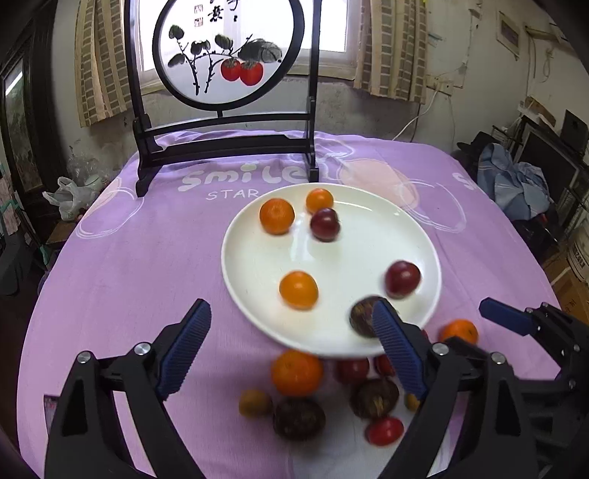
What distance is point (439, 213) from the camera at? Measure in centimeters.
34.8 centimeters
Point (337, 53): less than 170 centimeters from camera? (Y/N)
Y
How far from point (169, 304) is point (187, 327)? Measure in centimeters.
16.8 centimeters
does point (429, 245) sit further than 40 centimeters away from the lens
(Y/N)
N
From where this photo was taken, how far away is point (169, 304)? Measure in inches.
8.7 inches
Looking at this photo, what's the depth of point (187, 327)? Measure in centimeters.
8.5 centimeters
